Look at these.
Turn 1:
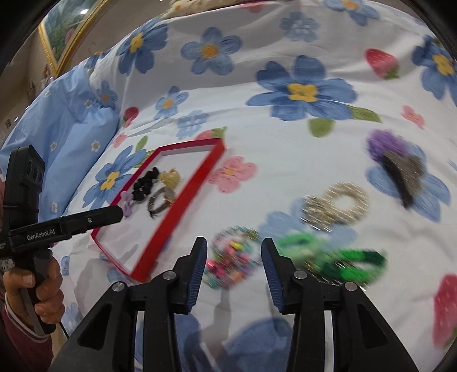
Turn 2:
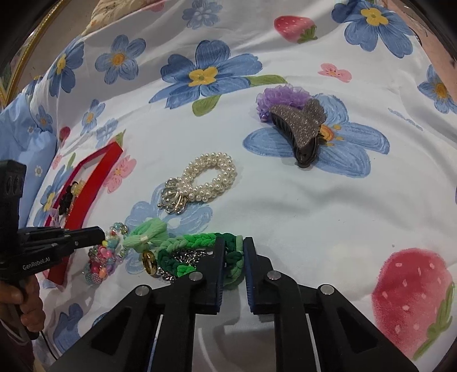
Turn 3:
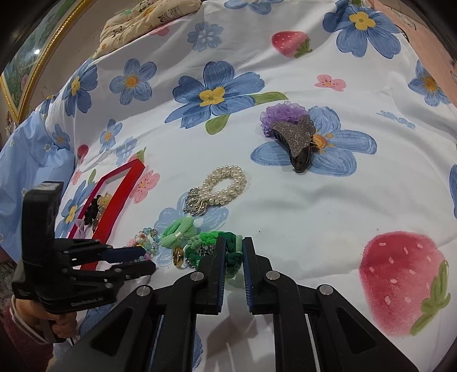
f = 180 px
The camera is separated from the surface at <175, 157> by 318 millimeters.
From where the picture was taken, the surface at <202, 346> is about 105 millimeters away.
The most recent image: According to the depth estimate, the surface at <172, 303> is 60 millimeters from the camera.
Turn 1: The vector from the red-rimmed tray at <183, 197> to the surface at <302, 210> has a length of 167 millimeters.
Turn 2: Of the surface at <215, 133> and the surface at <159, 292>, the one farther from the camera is the surface at <215, 133>.
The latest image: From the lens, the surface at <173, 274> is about 173 millimeters away.
